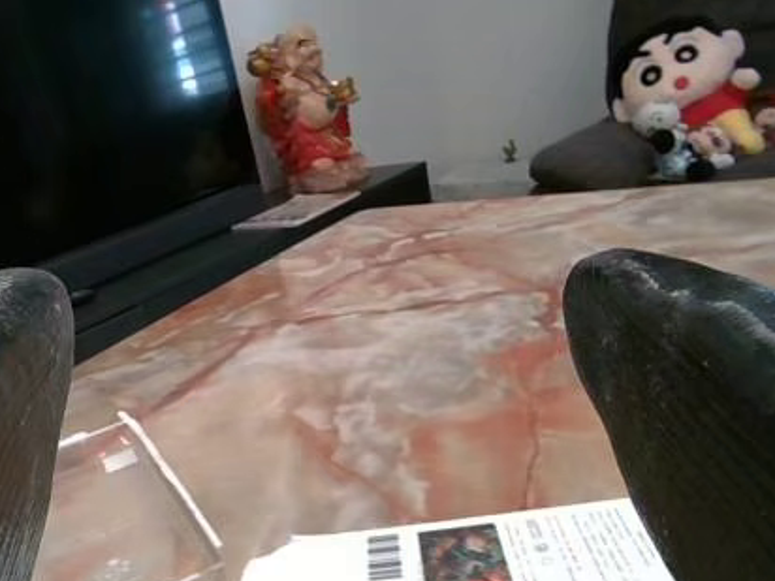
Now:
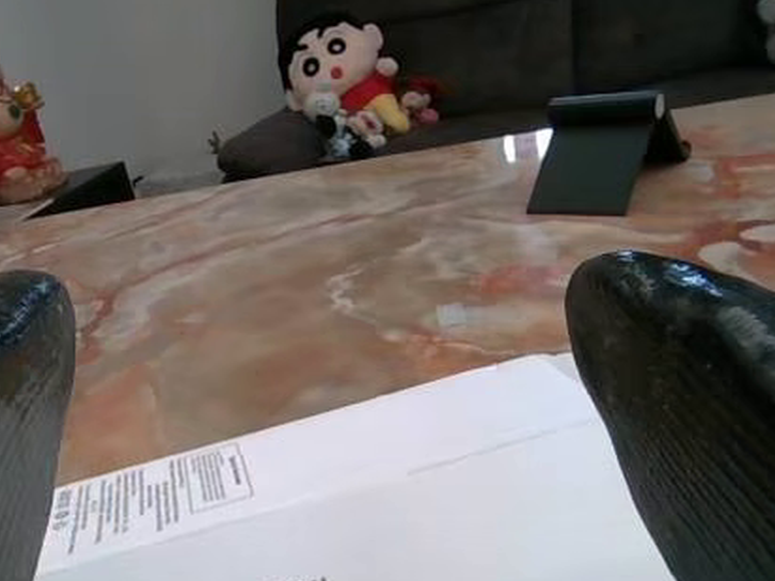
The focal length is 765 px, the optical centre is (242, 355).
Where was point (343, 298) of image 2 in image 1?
out of view
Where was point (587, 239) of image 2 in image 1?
out of view
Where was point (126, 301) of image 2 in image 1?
hidden
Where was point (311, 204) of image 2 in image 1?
[768, 217]
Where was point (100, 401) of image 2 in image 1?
hidden
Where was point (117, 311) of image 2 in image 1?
hidden
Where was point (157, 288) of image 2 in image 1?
hidden
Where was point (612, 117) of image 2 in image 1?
out of view
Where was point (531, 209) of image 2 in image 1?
out of view
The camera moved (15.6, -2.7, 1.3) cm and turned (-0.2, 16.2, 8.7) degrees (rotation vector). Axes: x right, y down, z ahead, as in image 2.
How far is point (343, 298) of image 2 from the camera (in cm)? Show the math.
Same point in image 1: out of view, so can't triangulate
Estimated depth ≈ 47.3 cm
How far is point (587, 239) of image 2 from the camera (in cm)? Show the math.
Same point in image 1: out of view, so can't triangulate
Estimated depth ≈ 46.0 cm
